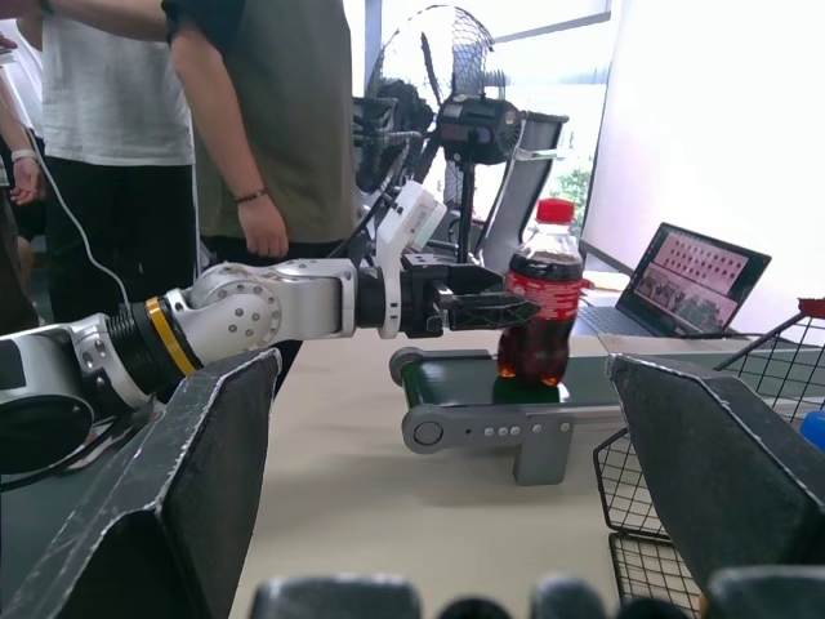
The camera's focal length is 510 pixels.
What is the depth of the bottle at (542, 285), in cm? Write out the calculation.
Physical size ≈ 15.6 cm
Edge pixels: (525, 386), (558, 199)
Apparent size = sqrt((558 - 525)^2 + (386 - 199)^2) = 190 px
Distance = focal length * physical size / apparent size = 510 * 15.6 / 190 = 41.9 cm
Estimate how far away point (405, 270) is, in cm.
38.9
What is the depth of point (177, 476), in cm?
5.9
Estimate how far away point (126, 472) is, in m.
0.061
